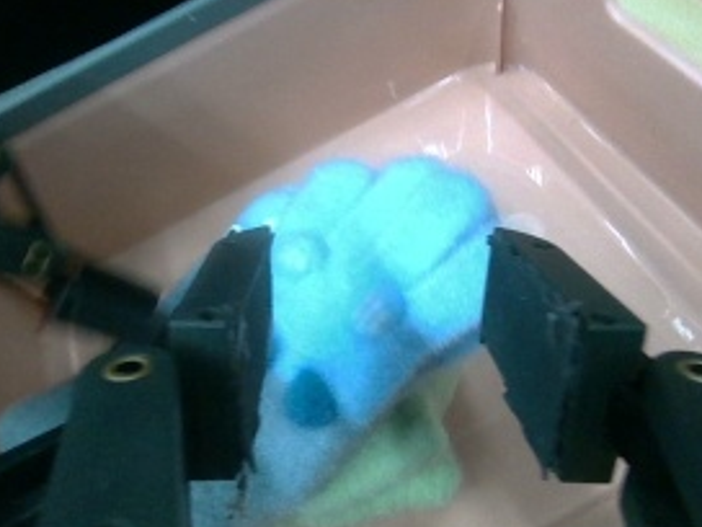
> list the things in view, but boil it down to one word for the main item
Fabric
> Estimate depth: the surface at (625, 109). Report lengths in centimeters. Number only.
21.1
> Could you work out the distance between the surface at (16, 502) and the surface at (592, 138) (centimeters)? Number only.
23.0
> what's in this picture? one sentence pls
Two black gripper jaws are on either side of a fuzzy blue item with some green fabric below it, inside a pinkish-tan bin.
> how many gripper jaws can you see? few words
Two jaws
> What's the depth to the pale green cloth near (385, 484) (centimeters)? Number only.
14.1
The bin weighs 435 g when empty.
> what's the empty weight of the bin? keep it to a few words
435 g
